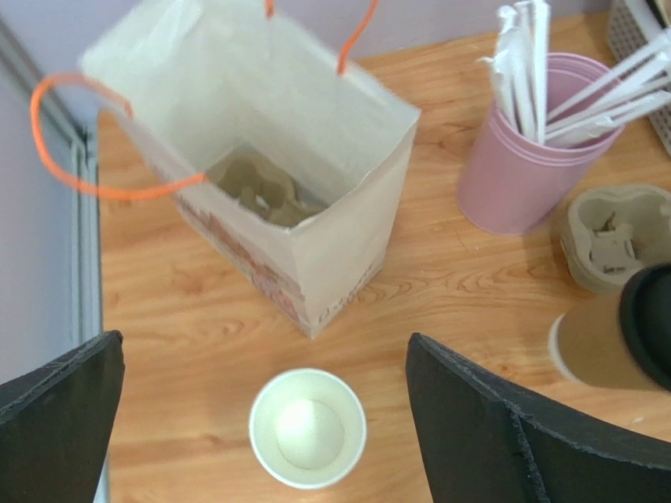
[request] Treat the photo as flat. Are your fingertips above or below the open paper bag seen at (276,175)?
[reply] below
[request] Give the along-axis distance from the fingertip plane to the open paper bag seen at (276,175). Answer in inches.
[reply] 14.8 inches
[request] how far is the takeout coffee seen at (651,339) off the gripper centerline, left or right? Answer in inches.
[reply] right 9.3 inches
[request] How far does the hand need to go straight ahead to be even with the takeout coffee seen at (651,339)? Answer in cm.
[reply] 9.3 centimetres
